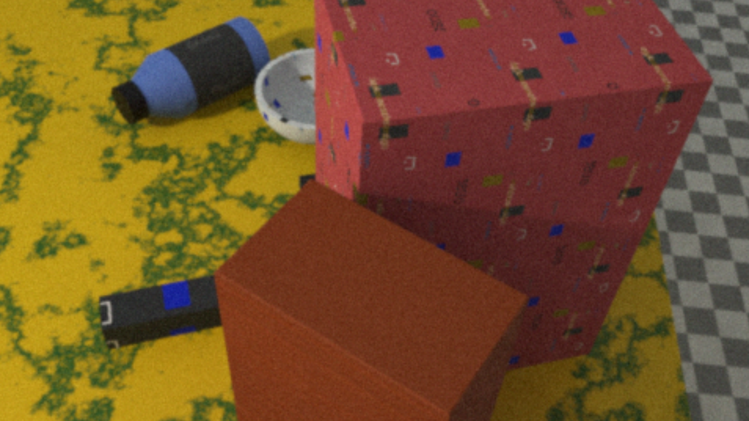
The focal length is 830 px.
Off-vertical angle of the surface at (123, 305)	90°
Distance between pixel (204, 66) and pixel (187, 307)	20.0 cm
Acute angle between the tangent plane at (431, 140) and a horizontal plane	90°
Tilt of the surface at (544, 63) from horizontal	0°
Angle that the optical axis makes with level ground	49°
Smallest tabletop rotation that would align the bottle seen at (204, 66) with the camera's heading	46°
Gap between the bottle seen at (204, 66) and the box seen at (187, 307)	15.0 cm
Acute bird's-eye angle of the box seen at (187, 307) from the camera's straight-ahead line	71°
